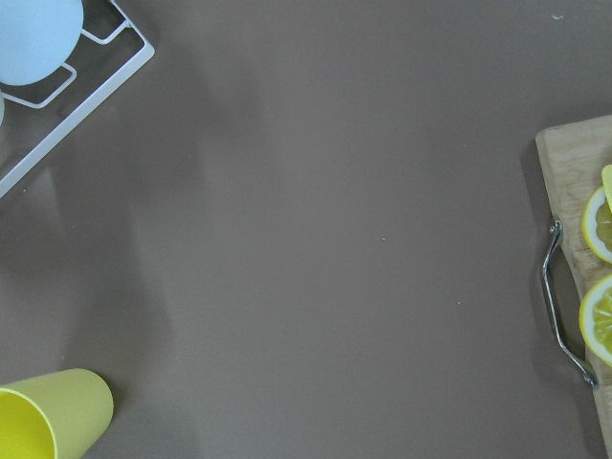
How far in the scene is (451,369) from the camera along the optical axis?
31.6 centimetres

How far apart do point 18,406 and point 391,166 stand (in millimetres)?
321

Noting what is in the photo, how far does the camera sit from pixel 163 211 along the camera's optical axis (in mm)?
345

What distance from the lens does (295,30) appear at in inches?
13.27

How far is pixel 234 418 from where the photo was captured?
1.091 feet

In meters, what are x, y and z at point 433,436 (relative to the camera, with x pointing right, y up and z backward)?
(0.090, -0.145, -0.315)

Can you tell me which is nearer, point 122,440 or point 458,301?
point 458,301

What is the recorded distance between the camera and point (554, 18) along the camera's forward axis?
316 mm

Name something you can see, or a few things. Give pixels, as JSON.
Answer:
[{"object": "yellow cup", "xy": [43, 417]}]

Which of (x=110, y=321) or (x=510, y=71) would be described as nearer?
(x=510, y=71)

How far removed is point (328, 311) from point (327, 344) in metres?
0.02

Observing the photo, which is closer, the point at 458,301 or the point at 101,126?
the point at 458,301

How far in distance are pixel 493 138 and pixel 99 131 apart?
30.0cm

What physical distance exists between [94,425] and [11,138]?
0.24 meters

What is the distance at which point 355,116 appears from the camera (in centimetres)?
33.0

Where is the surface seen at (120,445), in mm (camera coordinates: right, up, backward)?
(-144, -164, -342)

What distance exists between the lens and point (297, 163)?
33.4 cm

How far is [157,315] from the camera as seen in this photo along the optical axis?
0.34 meters
